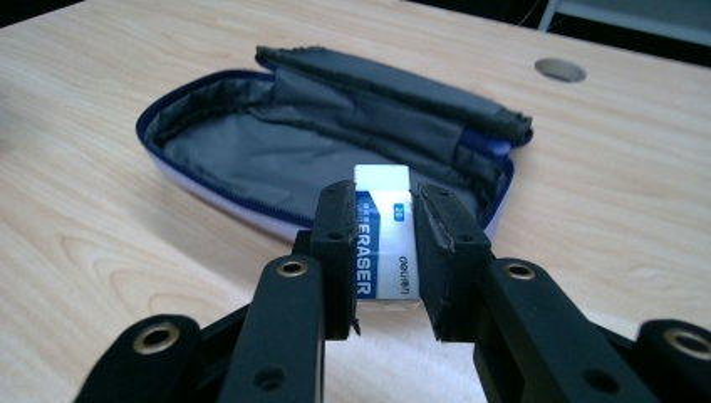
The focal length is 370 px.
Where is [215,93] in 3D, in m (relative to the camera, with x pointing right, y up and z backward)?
(-0.103, 0.079, -0.268)

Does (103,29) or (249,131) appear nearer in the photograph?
(249,131)

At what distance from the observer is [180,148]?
237mm

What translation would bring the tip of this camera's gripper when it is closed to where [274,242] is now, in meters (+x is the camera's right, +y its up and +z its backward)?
(-0.057, -0.018, -0.103)

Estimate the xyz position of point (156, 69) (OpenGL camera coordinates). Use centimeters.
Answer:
(-19.0, 12.6, -34.7)

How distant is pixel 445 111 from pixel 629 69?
284 mm

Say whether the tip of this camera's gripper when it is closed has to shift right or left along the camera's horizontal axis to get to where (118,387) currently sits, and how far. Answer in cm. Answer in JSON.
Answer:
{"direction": "left", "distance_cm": 4.1}

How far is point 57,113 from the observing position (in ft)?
0.977

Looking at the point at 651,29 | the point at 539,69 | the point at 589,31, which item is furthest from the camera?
the point at 589,31

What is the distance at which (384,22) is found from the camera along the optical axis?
434 millimetres

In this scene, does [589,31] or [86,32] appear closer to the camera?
[86,32]

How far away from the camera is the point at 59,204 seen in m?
0.232

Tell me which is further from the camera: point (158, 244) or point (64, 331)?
point (158, 244)

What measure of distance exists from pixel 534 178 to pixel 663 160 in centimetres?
11.1

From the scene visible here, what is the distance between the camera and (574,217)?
23.5 cm

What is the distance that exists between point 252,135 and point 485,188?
167 mm

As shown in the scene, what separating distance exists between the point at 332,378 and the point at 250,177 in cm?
12.7

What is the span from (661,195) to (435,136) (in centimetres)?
16.6

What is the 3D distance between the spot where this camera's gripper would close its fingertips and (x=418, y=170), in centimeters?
14.2

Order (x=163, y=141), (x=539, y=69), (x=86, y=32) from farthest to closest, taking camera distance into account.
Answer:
1. (x=86, y=32)
2. (x=539, y=69)
3. (x=163, y=141)

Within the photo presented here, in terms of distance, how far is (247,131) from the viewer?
27.1 cm

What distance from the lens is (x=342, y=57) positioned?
0.329 meters

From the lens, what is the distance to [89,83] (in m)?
0.329

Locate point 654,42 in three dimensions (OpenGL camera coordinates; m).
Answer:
(1.159, 0.612, -1.400)

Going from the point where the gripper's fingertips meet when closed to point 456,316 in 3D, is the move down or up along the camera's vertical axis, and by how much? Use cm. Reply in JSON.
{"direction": "down", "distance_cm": 1.8}

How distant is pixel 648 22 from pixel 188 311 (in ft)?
5.689

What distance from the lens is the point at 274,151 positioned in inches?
10.09
